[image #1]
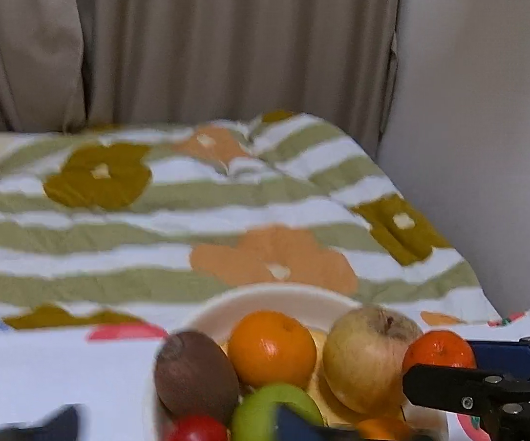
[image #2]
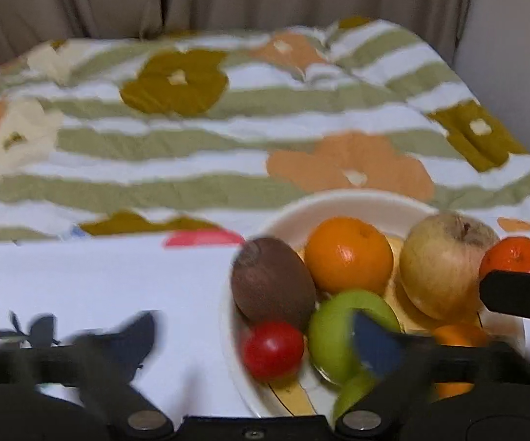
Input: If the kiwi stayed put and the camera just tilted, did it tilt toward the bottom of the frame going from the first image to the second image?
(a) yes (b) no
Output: (a)
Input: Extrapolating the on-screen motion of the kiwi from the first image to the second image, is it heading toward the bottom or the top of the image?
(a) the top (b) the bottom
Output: (a)
